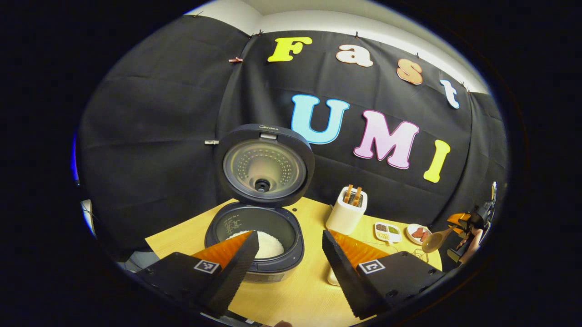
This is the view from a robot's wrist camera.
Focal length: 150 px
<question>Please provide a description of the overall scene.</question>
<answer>A fisheye view shows a light wooden table on which a dark rice cooker stands with its lid raised and white contents inside, alongside a white container and several smaller items. Two gripper fingers with orange inner surfaces and square markers extend into view from below. Behind the table, black fabric is hung with colourful letters reading "Fast UMI".</answer>
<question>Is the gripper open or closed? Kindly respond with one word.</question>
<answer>Open</answer>
<question>If you measured straight from point <263, 250> to the cooker at <270, 243> with a ruler, what would you get?</question>
<answer>1.9 in</answer>
<question>Point <366, 150> from the point at <346, 213>, distance?</question>
<answer>16.6 in</answer>
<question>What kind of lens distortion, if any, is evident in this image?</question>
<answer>Circular fisheye distortion</answer>
